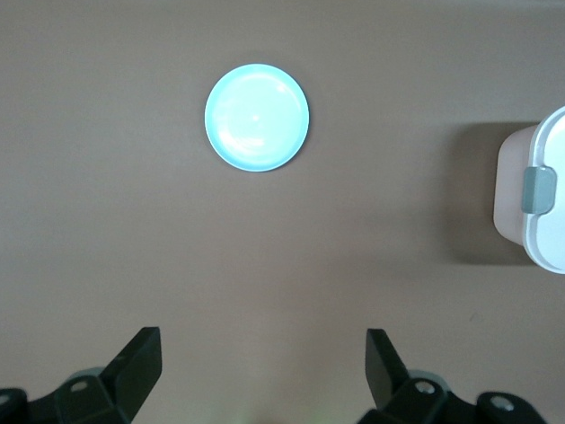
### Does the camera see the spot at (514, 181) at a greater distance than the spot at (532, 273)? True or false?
false

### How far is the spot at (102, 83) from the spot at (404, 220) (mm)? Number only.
611

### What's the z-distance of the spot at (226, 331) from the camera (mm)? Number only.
687

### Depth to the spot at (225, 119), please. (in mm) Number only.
629

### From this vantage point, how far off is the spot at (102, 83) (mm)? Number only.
642

